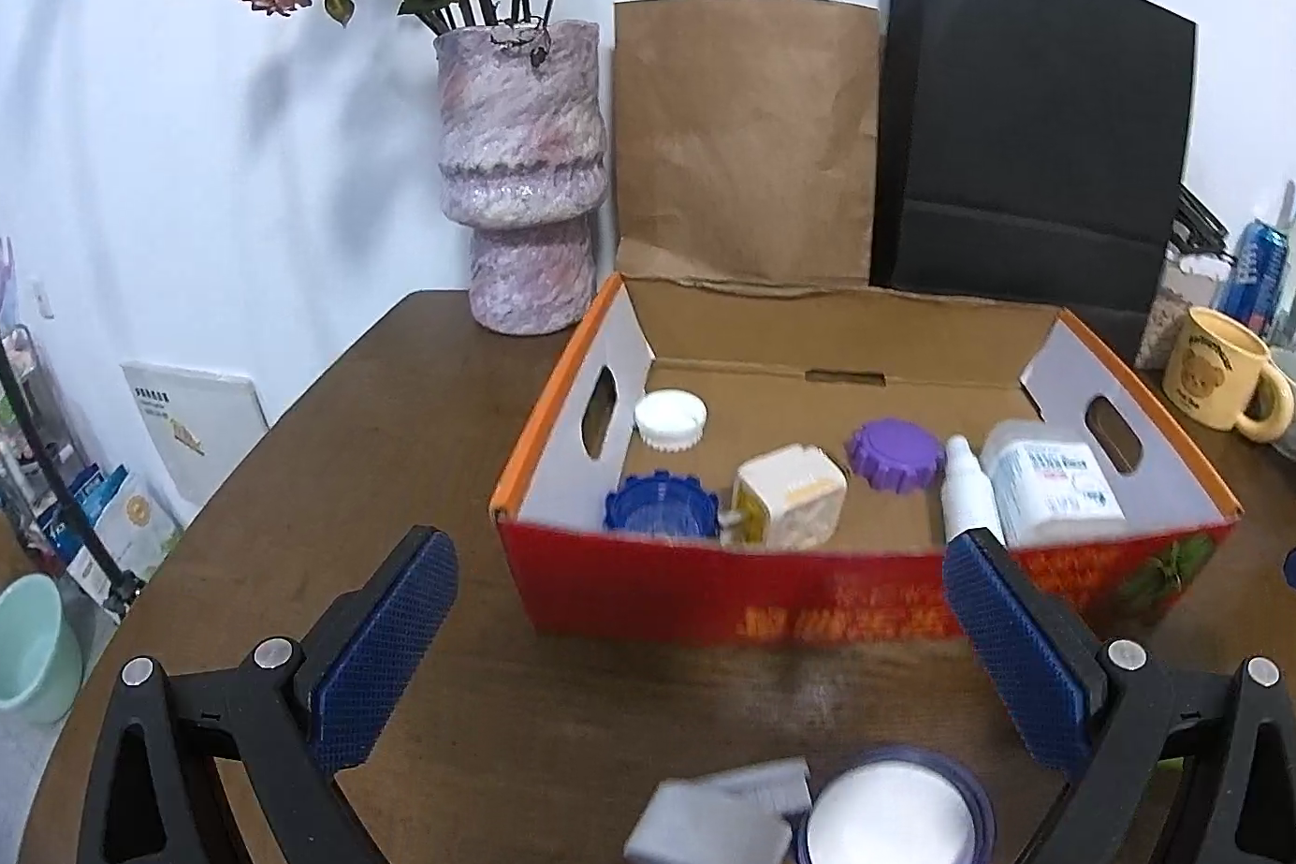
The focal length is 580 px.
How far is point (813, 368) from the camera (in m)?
0.400
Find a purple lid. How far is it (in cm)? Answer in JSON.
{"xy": [897, 454], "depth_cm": 29.8}
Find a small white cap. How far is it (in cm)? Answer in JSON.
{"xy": [668, 416], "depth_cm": 32.8}
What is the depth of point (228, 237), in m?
0.524
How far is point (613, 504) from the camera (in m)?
0.256
